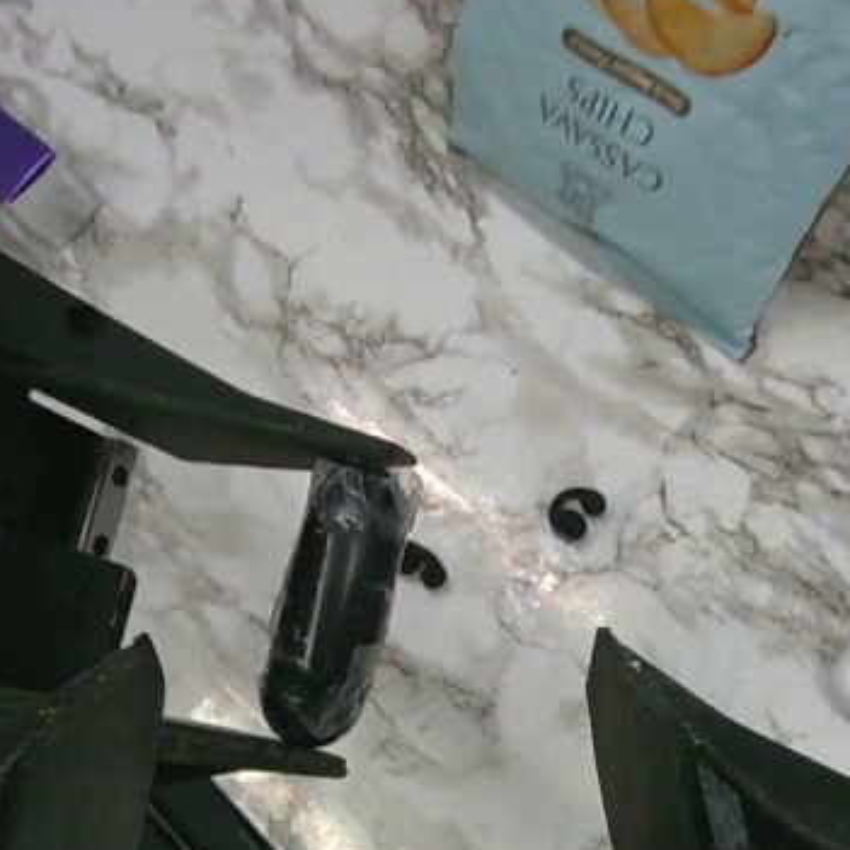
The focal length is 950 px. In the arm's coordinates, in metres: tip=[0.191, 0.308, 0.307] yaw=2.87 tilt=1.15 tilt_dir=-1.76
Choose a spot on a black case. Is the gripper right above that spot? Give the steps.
Black case: pixel (332, 606)
Spot straight below the gripper: (510, 755)
Error right in the picture ~ -0.019 m
Error up in the picture ~ 0.021 m
Picture right, in the arm's axes = (cos(yaw), sin(yaw)) = (cos(2.87), sin(2.87)) = (-0.963, 0.268)
Picture up, in the arm's axes = (-sin(yaw), cos(yaw)) = (-0.268, -0.963)
Move = error right * picture right + error up * picture up = -0.019 * (-0.963, 0.268) + 0.021 * (-0.268, -0.963) = (0.013, -0.025) m
New position = tip + move = (0.191, 0.308) + (0.013, -0.025) = (0.204, 0.283) m
Length of the move = sqrt(0.013**2 + (-0.025)**2) = 0.028 m
Lined up (within 0.02 m)? 0.028 >= 0.02, so no
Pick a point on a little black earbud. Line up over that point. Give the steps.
Little black earbud: pixel (425, 565)
Spot straight below the gripper: (510, 755)
Error right in the picture ~ -0.036 m
Error up in the picture ~ 0.087 m
Picture right, in the arm's axes = (cos(yaw), sin(yaw)) = (cos(2.87), sin(2.87)) = (-0.963, 0.268)
Picture up, in the arm's axes = (-sin(yaw), cos(yaw)) = (-0.268, -0.963)
Move = error right * picture right + error up * picture up = -0.036 * (-0.963, 0.268) + 0.087 * (-0.268, -0.963) = (0.011, -0.093) m
New position = tip + move = (0.191, 0.308) + (0.011, -0.093) = (0.202, 0.215) m
Length of the move = sqrt(0.011**2 + (-0.093)**2) = 0.094 m
Already lined up (within 0.02 m)? 0.094 >= 0.02, so no
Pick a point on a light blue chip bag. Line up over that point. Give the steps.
Light blue chip bag: pixel (720, 122)
Spot straight below the gripper: (510, 755)
Error right in the picture ~ 0.098 m
Error up in the picture ~ 0.231 m
Picture right, in the arm's axes = (cos(yaw), sin(yaw)) = (cos(2.87), sin(2.87)) = (-0.963, 0.268)
Picture up, in the arm's axes = (-sin(yaw), cos(yaw)) = (-0.268, -0.963)
Move = error right * picture right + error up * picture up = 0.098 * (-0.963, 0.268) + 0.231 * (-0.268, -0.963) = (-0.156, -0.196) m
New position = tip + move = (0.191, 0.308) + (-0.156, -0.196) = (0.035, 0.112) m
Length of the move = sqrt((-0.156)**2 + (-0.196)**2) = 0.251 m
Already lined up (within 0.02 m)? 0.251 >= 0.02, so no
